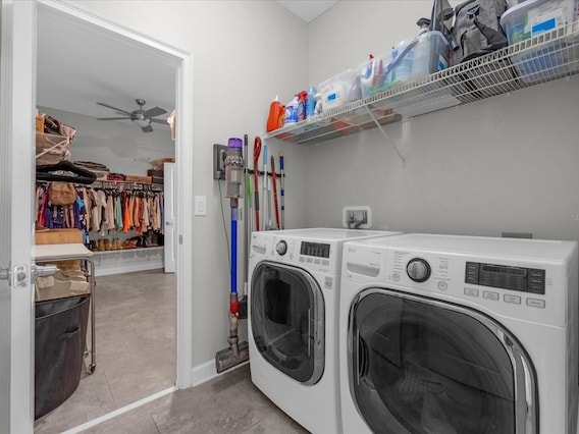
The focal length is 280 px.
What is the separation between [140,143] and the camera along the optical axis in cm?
537

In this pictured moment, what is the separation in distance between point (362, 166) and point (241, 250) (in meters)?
1.08

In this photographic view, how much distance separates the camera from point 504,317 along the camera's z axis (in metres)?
0.75

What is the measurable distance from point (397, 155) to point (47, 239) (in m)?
2.50

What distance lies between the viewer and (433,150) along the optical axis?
1.67 meters

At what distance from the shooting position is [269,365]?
1491 mm

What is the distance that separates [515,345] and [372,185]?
1.37 metres

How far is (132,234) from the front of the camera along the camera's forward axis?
16.7 feet

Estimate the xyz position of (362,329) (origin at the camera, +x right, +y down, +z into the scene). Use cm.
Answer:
(29, 45, 109)

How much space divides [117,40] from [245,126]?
0.86m

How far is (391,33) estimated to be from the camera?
183 cm

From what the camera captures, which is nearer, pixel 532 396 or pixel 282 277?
pixel 532 396

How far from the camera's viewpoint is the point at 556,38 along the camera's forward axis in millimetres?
928

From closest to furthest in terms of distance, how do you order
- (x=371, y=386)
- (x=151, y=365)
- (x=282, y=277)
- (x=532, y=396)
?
(x=532, y=396)
(x=371, y=386)
(x=282, y=277)
(x=151, y=365)

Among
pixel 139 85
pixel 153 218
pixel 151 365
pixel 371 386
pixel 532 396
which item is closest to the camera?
pixel 532 396

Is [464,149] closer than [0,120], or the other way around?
[0,120]

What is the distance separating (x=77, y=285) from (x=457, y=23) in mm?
2386

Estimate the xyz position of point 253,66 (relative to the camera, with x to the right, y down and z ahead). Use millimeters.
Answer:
(-273, -1128, 2062)

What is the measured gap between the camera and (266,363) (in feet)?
4.96

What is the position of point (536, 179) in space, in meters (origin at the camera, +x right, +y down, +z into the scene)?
(1.17, -0.18, 1.32)

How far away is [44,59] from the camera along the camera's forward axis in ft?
9.92

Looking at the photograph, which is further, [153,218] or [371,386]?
[153,218]

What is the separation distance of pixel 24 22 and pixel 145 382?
1879 mm
